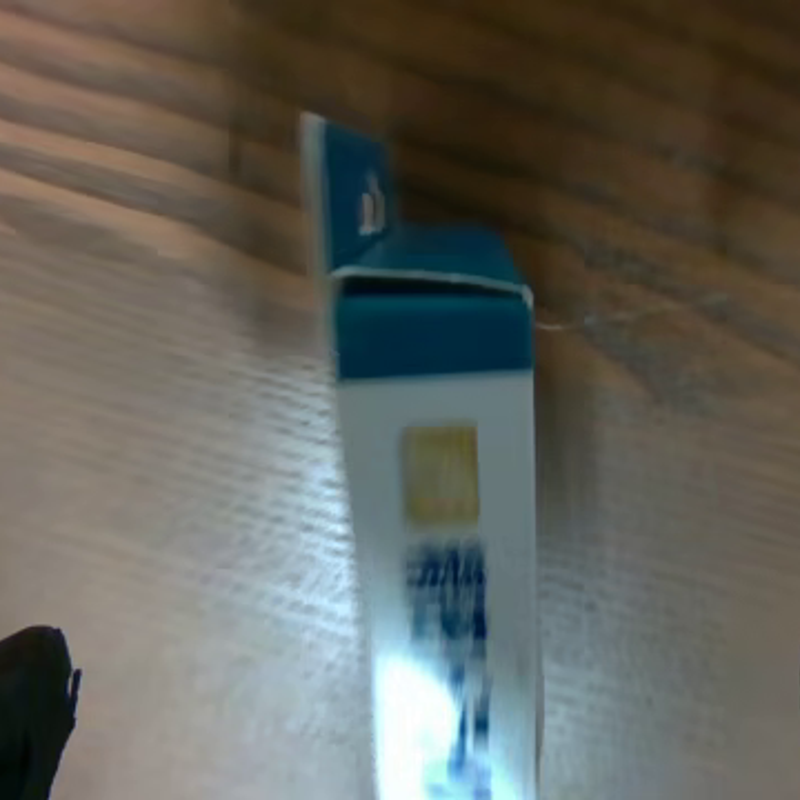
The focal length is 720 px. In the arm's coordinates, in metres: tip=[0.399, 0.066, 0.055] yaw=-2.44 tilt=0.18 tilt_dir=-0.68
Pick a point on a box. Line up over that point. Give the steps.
Box: pixel (425, 287)
Where the gripper would land: (442, 656)
Offset right in the image ~ -0.001 m
Offset up in the image ~ 0.050 m
Image right, in the arm's axes = (cos(yaw), sin(yaw)) = (cos(-2.44), sin(-2.44)) = (-0.764, -0.645)
Image up, in the arm's axes = (-sin(yaw), cos(yaw)) = (0.645, -0.764)
Move = offset right * image right + offset up * image up = -0.001 * (-0.764, -0.645) + 0.050 * (0.645, -0.764) = (0.033, -0.038) m
Goal = tip + move = (0.399, 0.066) + (0.033, -0.038) = (0.432, 0.028) m
Length of the move = sqrt(0.033**2 + (-0.038)**2) = 0.050 m
Already lined up (within 0.02 m)? 0.050 >= 0.02, so no
